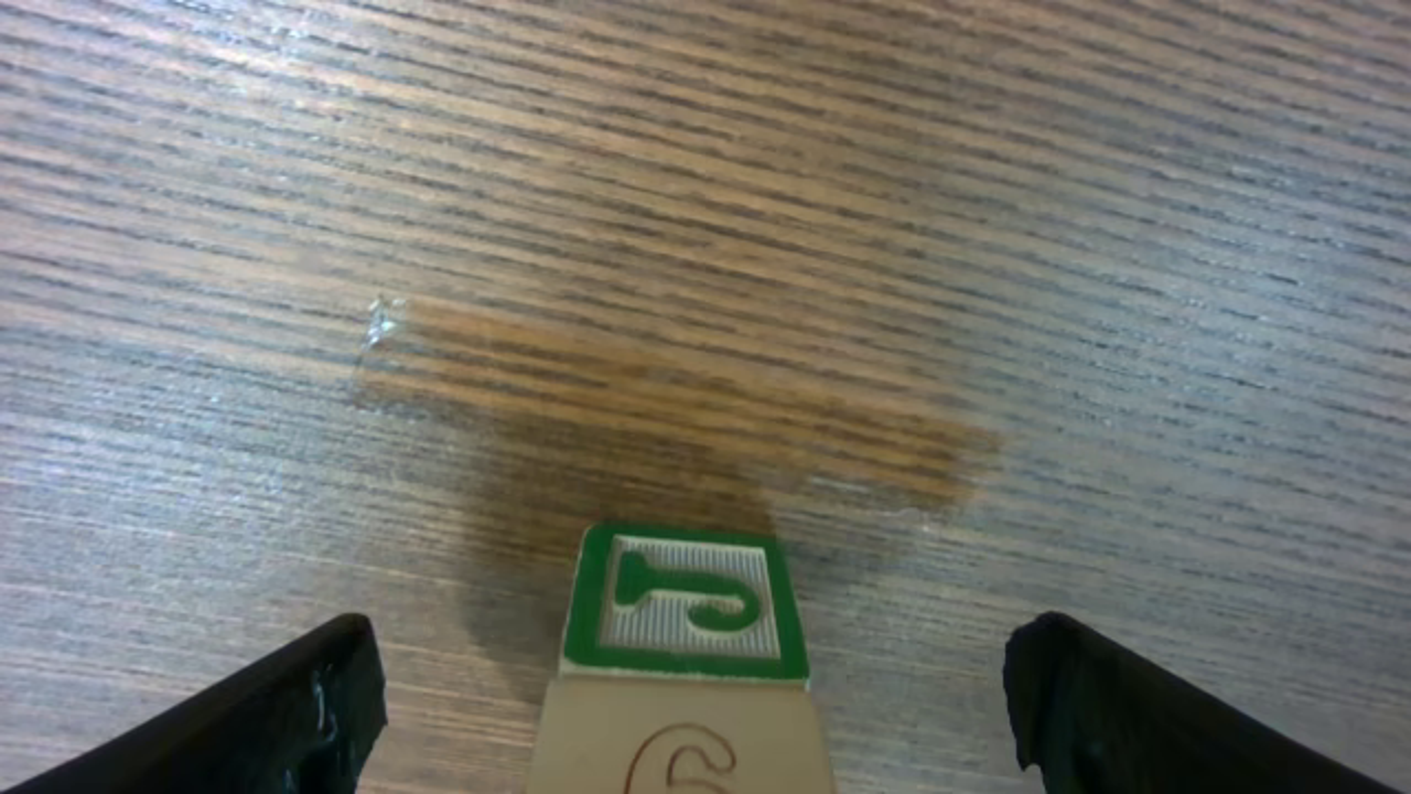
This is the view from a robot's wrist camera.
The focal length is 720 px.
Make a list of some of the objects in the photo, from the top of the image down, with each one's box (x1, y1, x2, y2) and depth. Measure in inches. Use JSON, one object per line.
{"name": "wooden alphabet block", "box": [560, 523, 809, 686], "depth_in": 3.8}
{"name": "wooden alphabet block", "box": [527, 675, 833, 794], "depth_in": 3.0}

